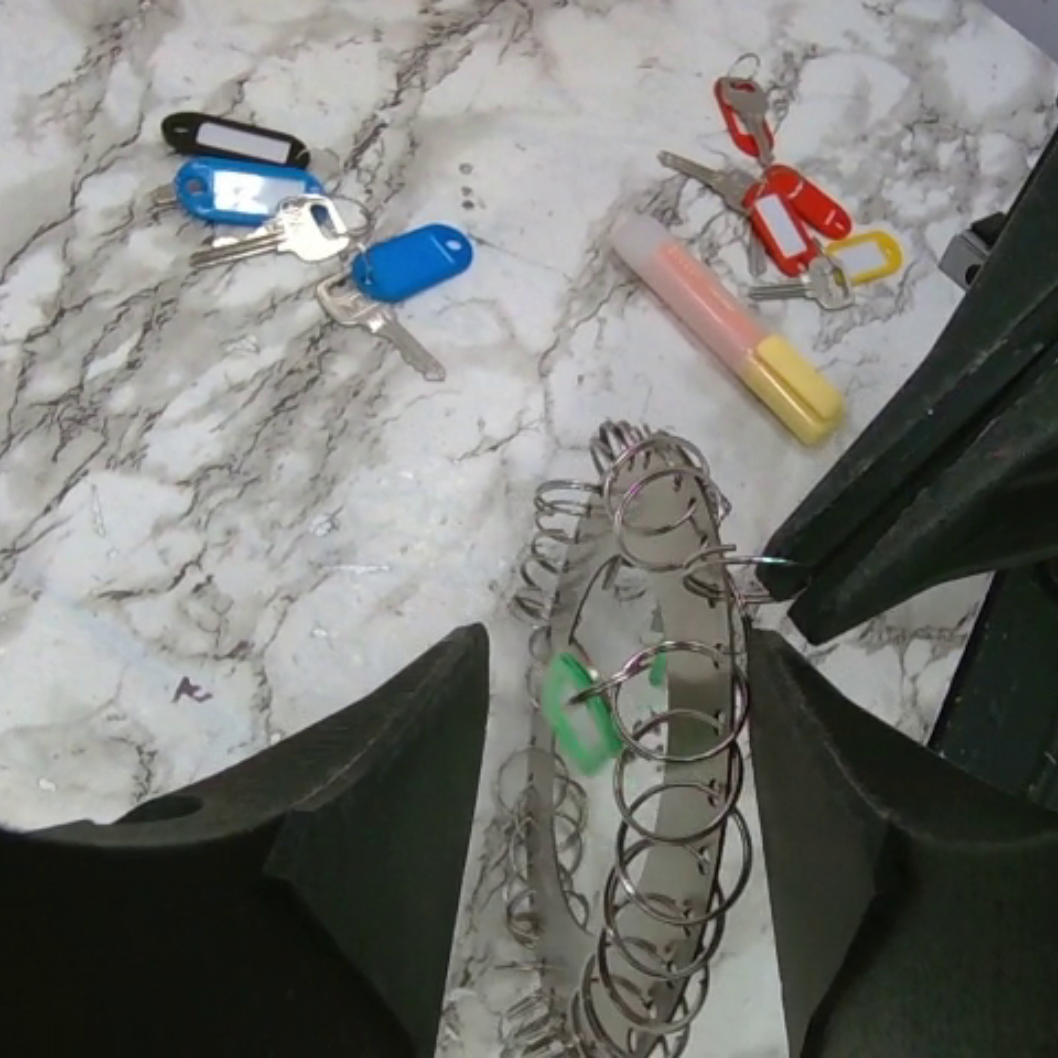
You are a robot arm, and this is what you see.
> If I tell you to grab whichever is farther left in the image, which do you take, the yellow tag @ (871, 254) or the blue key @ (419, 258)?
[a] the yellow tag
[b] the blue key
b
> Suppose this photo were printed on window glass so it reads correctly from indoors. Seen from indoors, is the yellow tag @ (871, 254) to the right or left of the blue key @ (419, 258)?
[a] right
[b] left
a
